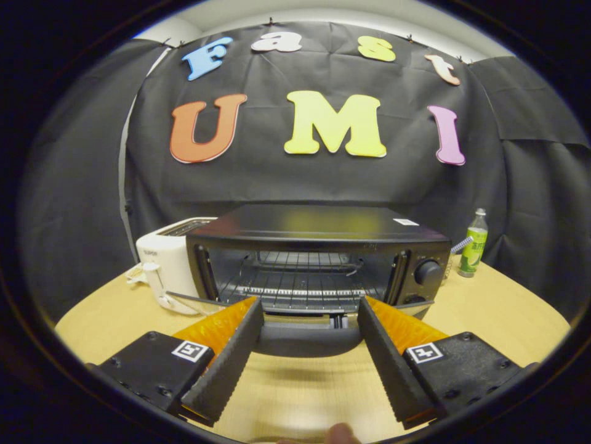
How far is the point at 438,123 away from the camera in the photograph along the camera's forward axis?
55.8 centimetres

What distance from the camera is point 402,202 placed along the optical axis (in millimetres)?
607

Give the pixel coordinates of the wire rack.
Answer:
[297, 277]

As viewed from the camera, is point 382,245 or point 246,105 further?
point 246,105

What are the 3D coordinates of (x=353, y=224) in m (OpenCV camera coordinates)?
(0.072, 0.003, 0.244)

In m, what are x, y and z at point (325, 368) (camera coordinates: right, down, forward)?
(0.032, 0.204, 0.181)

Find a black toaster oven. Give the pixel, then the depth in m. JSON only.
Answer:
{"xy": [315, 229], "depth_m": 0.218}

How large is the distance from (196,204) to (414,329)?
690 millimetres

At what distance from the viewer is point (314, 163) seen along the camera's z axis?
60.4 cm

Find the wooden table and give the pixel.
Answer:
(500, 311)

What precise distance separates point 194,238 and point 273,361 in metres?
0.20

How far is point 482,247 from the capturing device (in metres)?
0.34

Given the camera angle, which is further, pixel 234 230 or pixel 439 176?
pixel 439 176

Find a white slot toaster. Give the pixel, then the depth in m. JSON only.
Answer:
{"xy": [164, 259], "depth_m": 0.237}

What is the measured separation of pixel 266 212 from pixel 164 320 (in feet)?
0.94

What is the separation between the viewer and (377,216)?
11.41 inches

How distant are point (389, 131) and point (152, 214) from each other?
0.95 meters

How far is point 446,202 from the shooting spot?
608mm

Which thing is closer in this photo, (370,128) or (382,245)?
(382,245)

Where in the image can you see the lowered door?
(186, 303)

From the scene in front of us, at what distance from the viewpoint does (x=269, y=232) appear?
210 millimetres

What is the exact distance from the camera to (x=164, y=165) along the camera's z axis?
0.61 m

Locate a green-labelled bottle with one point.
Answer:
(474, 243)
